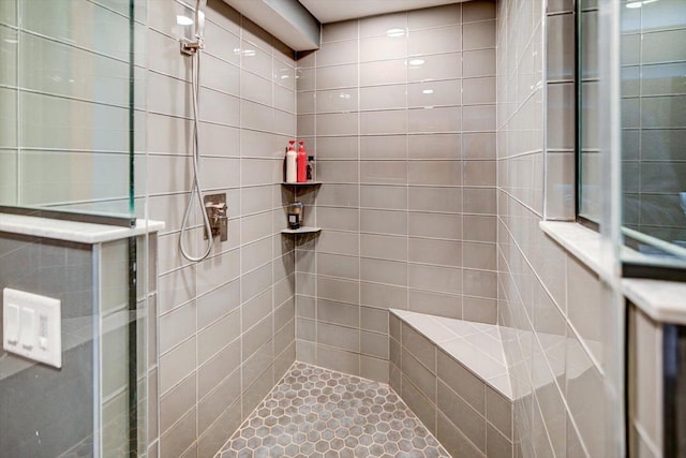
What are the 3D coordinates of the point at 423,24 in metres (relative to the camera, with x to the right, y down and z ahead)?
(0.49, -1.24, 2.14)

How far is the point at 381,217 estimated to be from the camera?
2314 millimetres

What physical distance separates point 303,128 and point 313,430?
1.86 metres

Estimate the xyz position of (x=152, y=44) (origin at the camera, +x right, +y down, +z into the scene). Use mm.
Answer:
(-719, -697, 1334)

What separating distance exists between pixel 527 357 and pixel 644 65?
0.95m

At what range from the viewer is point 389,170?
2.27 meters

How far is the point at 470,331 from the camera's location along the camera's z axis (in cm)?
204

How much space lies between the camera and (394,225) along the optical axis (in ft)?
7.50

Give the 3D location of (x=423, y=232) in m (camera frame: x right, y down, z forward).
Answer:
(0.51, 0.02, 2.23)

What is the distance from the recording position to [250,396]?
202 centimetres

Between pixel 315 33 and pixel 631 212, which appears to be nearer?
pixel 631 212

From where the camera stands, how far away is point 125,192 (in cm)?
73

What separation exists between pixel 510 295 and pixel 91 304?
1552 millimetres

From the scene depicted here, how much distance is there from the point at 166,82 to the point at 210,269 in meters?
0.84

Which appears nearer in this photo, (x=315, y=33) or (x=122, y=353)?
(x=122, y=353)

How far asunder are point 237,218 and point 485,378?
144 centimetres

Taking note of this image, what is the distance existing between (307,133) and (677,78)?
187cm

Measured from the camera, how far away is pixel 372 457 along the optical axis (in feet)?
5.56

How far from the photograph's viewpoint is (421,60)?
2156mm

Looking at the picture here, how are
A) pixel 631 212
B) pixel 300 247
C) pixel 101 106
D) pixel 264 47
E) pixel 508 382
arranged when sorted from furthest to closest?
pixel 300 247
pixel 264 47
pixel 508 382
pixel 101 106
pixel 631 212

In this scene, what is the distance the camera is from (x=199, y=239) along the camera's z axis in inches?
63.7

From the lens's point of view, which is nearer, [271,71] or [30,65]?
[30,65]

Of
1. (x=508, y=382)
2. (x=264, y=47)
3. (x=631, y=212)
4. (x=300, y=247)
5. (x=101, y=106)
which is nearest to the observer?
(x=631, y=212)
